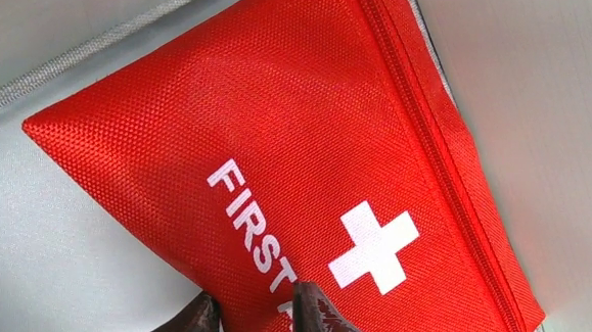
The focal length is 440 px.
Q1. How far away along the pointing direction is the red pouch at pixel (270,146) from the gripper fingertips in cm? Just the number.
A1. 2.8

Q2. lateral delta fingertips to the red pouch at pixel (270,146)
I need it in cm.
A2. right by 0.2

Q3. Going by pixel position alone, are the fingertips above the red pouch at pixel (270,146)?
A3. no

